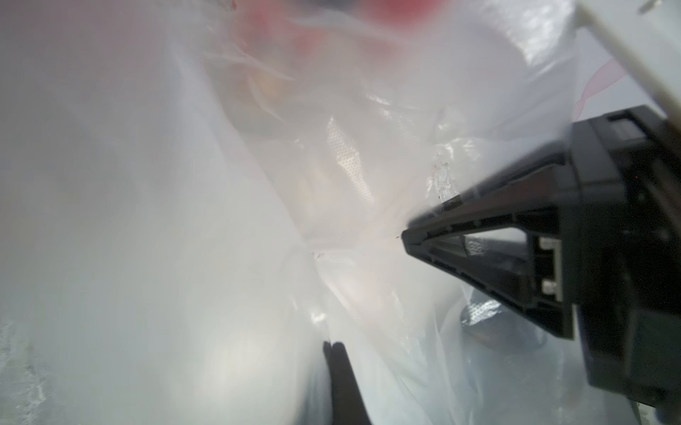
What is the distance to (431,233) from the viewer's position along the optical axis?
15.0cm

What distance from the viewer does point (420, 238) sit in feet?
0.510

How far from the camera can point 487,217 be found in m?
0.121

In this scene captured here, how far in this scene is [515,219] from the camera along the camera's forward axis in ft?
0.369

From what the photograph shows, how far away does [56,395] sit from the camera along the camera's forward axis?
0.186 meters

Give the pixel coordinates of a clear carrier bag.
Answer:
(185,191)

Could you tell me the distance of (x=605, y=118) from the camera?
11.9 centimetres

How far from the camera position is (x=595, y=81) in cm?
44.3
